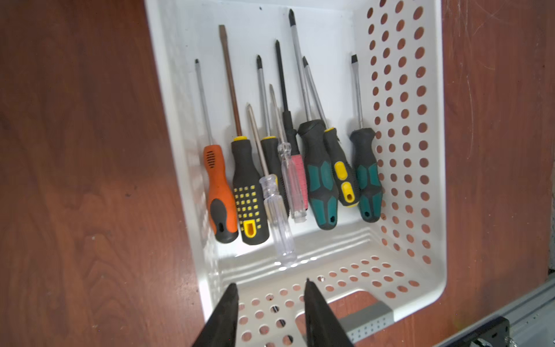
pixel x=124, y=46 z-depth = 16.6 centimeters
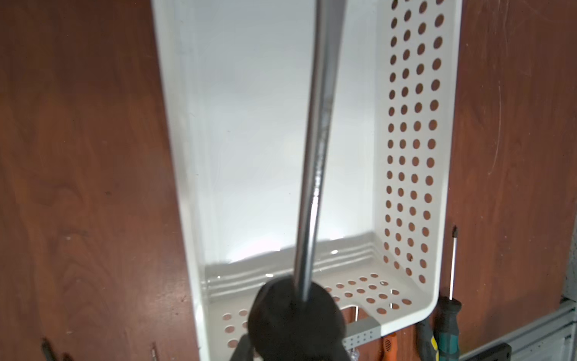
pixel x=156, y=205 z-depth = 22.0 centimeters
